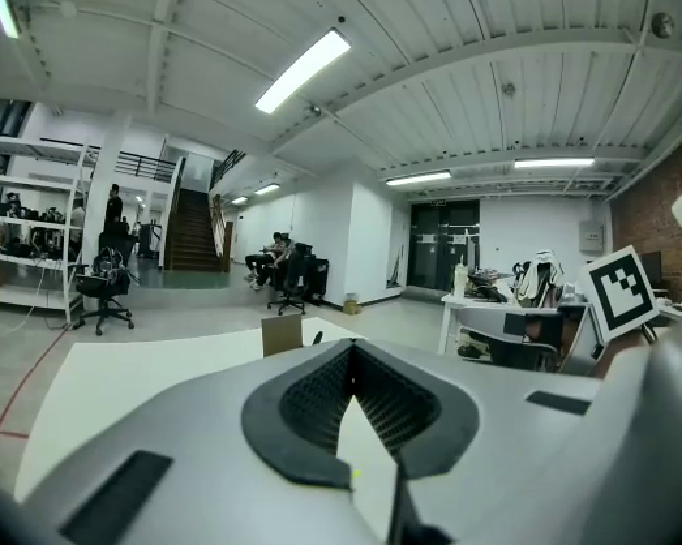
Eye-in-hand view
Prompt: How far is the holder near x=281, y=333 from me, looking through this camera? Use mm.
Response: It's about 335 mm away.

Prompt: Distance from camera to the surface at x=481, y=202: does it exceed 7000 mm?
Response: No

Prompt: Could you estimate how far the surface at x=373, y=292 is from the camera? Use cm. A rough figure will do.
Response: That's 417 cm.

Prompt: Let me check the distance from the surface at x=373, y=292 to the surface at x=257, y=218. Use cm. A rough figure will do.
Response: roughly 400 cm

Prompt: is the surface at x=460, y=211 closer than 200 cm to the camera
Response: No

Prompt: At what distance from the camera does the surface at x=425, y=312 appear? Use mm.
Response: Approximately 3834 mm.

